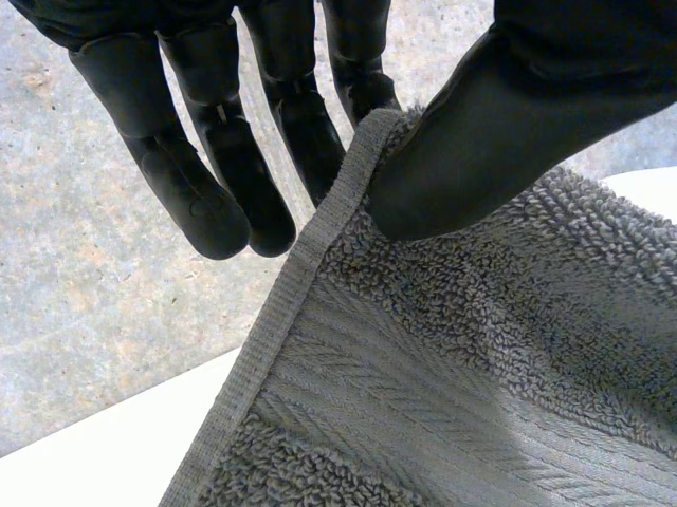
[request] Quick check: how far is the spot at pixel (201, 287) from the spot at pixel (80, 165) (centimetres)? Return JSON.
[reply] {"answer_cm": 21.3}
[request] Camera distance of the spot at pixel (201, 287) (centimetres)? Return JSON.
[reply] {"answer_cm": 57.4}
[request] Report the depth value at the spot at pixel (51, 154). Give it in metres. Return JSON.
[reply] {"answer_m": 0.499}
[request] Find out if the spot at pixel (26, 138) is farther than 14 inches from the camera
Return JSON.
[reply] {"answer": true}
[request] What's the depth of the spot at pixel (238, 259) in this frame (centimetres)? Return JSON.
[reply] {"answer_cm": 59.0}
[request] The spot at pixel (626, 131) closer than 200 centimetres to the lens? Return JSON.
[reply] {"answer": true}
